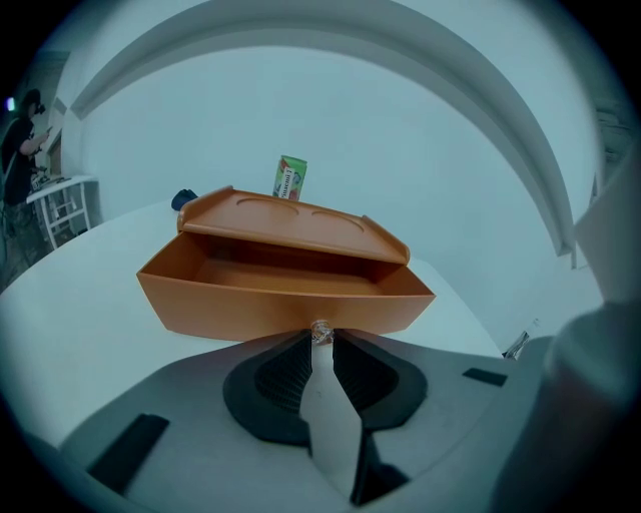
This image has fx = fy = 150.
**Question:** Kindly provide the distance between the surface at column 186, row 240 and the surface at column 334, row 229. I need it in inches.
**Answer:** 5.9

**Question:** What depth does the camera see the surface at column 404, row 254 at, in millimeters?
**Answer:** 157

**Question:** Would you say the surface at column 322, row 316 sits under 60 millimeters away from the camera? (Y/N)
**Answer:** N

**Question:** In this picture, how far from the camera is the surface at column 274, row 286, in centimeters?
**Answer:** 14.2

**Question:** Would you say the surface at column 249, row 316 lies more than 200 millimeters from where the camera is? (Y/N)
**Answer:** N

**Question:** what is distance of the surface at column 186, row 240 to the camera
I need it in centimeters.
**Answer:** 11.2

